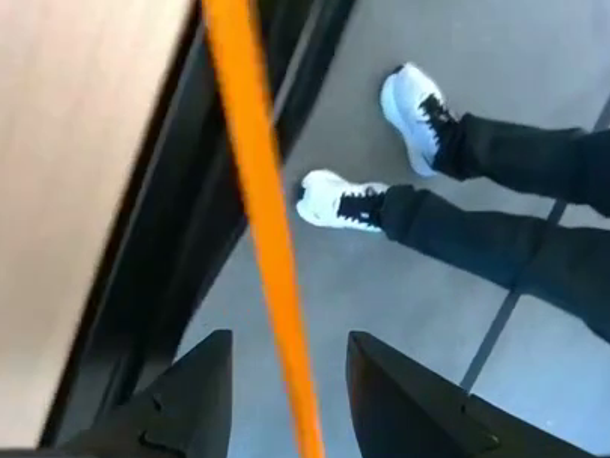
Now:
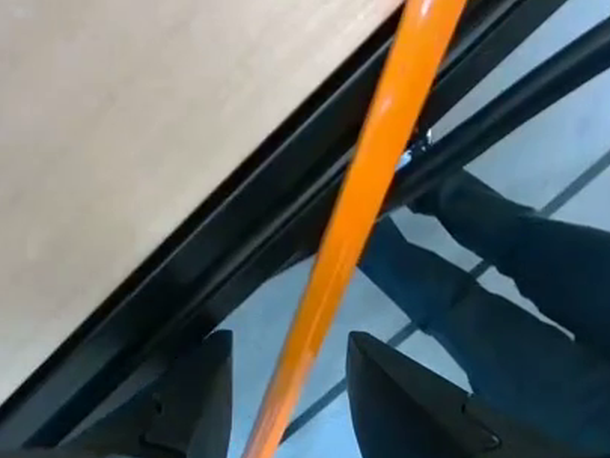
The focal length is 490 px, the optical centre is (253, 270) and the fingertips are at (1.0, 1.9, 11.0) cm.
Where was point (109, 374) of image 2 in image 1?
[133, 365]
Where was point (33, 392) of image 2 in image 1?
[74, 384]
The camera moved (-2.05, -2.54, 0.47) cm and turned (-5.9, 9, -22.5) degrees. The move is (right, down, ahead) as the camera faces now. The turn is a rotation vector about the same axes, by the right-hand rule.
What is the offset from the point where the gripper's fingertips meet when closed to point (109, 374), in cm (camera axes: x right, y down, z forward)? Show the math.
In image 1: (133, 365)
Lens distortion: small
Without the rotation = (133, 365) rotated by (5.9, -9, 22.5) degrees = (32, 248)
Parallax in y = 248 - 374 = -126 px
Pixels from centre = 248 - 270 = -22 px
Depth = (focal length × move down - pixels from centre × move ahead) / parallax = (490 × (-2.54) - (-22) × 0.47) / (-126) = (-1244.6 - (-10.34)) / (-126) = -1234.26 / (-126) = 9.8 cm
Right of the camera = (x - centre x) × depth / focal length = (109 - 253) × 9.8 / 490 = -2.9 cm
Down from the camera = (y - centre y) × depth / focal length = (374 - 270) × 9.8 / 490 = 2.1 cm
Offset = (right, down, depth) - fingertips = (-2.9, 2.1, 9.8) - (1.0, 1.9, 11.0) = (-3.9, 0.2, -1.2) cm
Between the fingers? maybe
